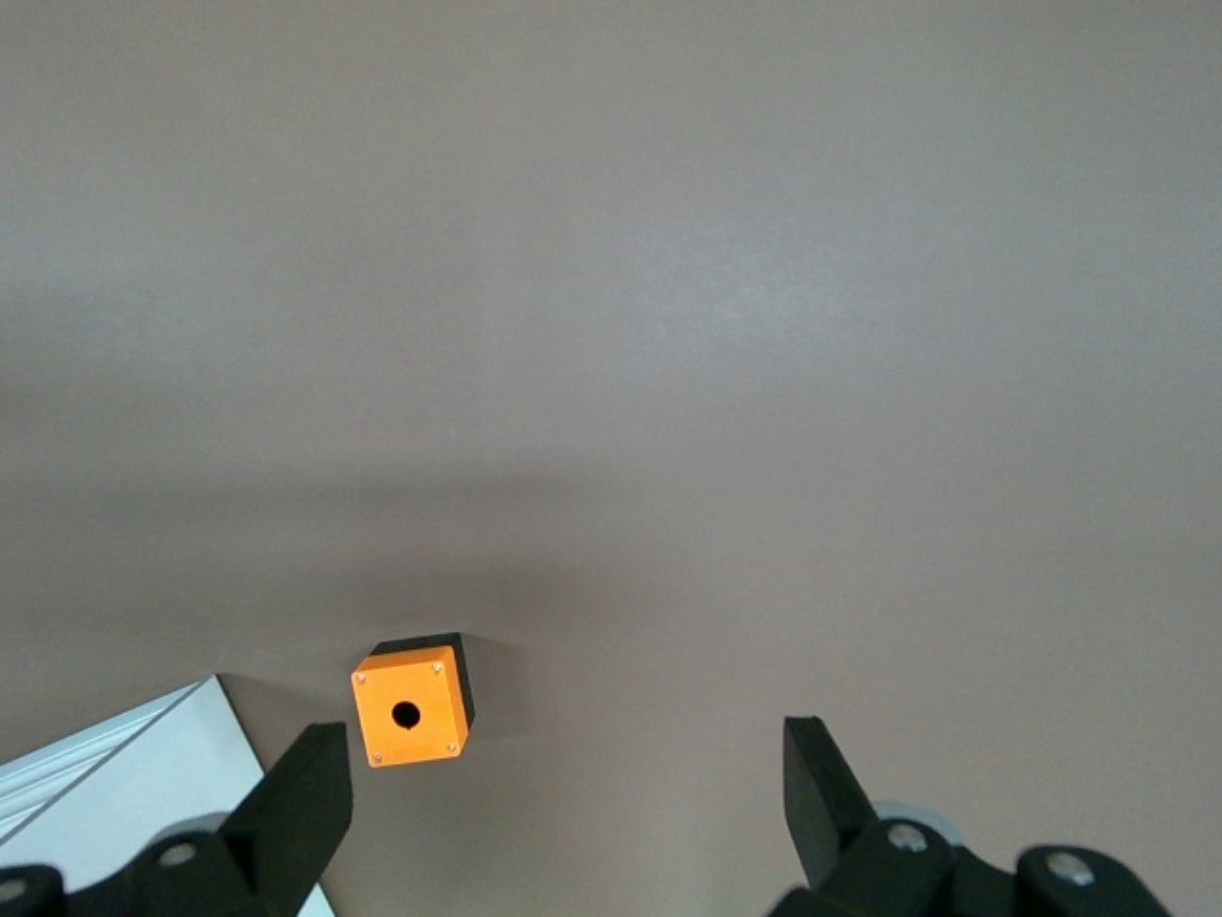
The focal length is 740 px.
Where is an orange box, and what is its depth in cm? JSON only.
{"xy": [409, 686], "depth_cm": 55.2}
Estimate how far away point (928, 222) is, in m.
0.56
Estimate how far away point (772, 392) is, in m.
0.58
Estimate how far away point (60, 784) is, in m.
0.47
